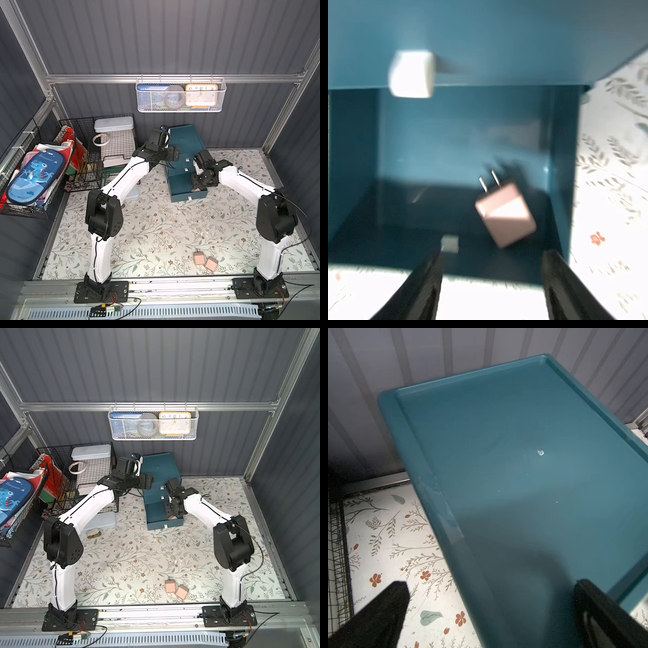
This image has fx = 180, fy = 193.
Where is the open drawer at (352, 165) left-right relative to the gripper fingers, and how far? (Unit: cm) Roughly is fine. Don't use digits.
thirteen centimetres to the left

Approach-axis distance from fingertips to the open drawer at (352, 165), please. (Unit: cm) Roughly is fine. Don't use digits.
eight centimetres

